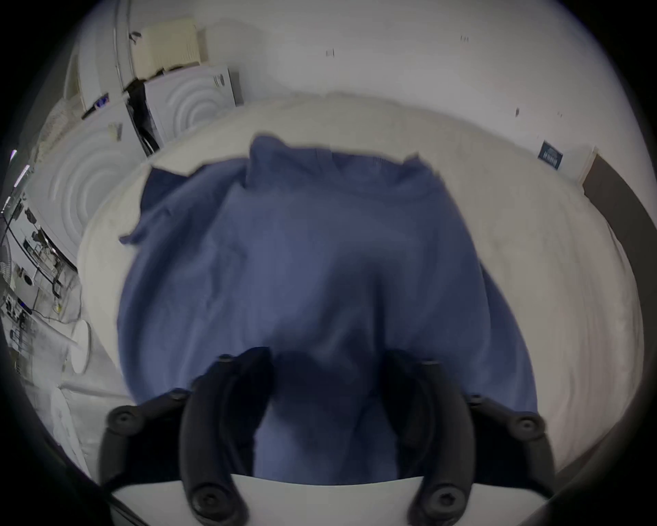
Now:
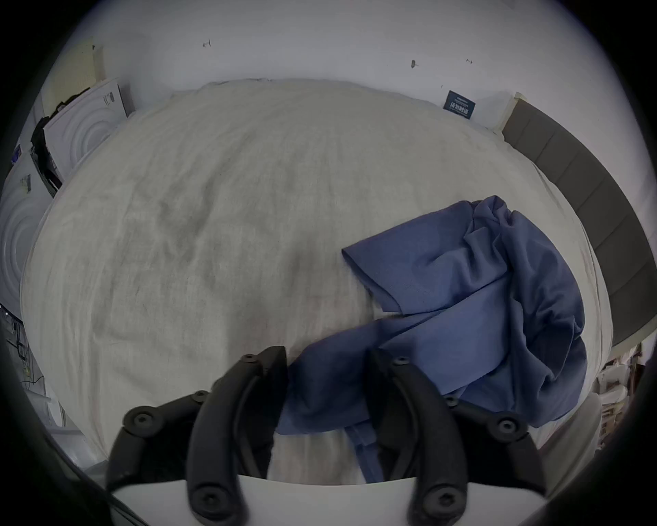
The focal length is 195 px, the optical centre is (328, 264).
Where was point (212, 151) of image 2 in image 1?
[455, 170]
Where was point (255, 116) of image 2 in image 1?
[453, 146]
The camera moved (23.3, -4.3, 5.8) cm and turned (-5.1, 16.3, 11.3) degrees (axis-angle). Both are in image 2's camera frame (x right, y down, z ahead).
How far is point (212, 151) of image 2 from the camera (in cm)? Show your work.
In image 1: (455, 170)
Lens distortion: too large to triangulate
Depth by eye: about 19.2 cm
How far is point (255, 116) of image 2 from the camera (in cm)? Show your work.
In image 1: (453, 146)
Lens distortion: too large to triangulate
Depth by eye: about 25.5 cm
